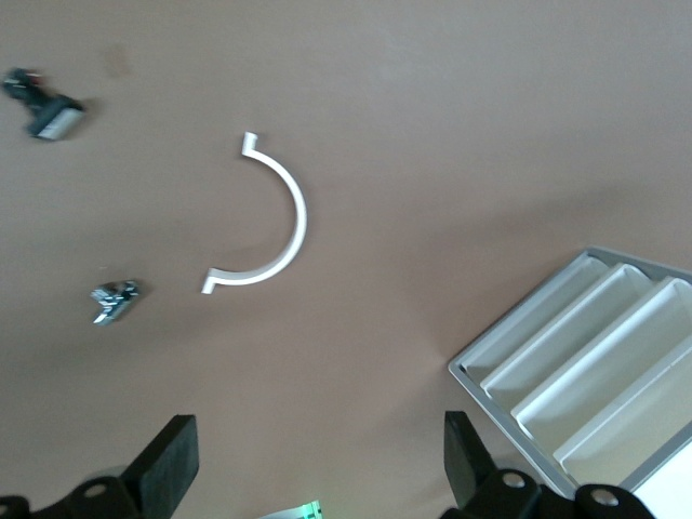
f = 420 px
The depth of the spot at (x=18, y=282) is 47 centimetres.
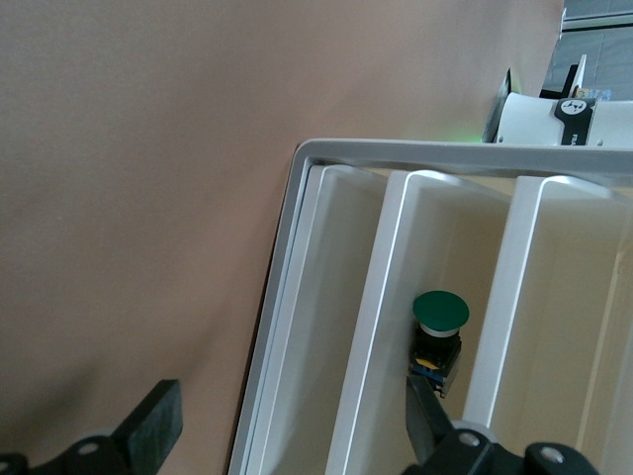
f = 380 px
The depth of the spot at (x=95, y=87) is 16 centimetres.
